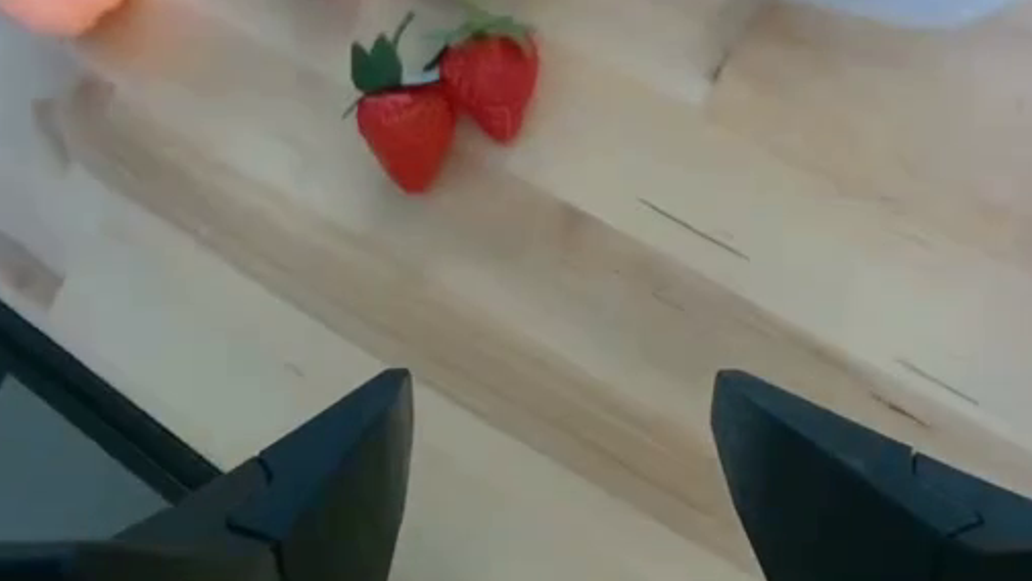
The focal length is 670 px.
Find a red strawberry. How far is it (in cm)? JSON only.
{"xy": [491, 62], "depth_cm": 20.6}
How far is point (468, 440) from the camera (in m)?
0.215
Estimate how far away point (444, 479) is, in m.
0.215
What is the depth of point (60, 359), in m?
0.255
